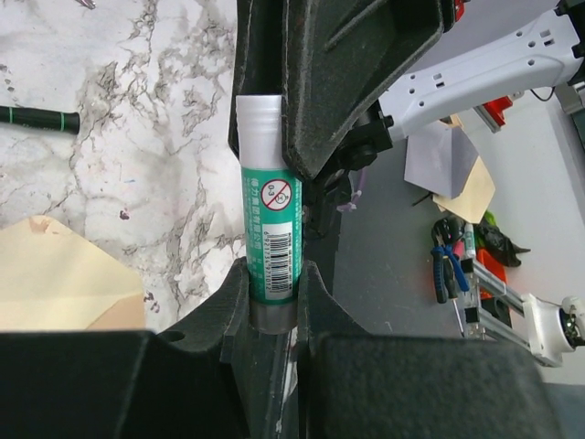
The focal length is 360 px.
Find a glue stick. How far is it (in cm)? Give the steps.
Location: (271, 187)
Endpoints: (244, 216), (301, 212)
Span in pixels = √((301 - 244)² + (216 - 212)²) = 57 px
Real span ≈ 1.9 cm
Distance = focal length × real span / span in pixels = 360 × 1.9 / 57 = 12.0 cm
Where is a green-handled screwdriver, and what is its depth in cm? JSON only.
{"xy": [56, 121], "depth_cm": 30.3}
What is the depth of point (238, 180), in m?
0.44
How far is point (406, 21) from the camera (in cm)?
12.5
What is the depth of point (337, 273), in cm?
50.6
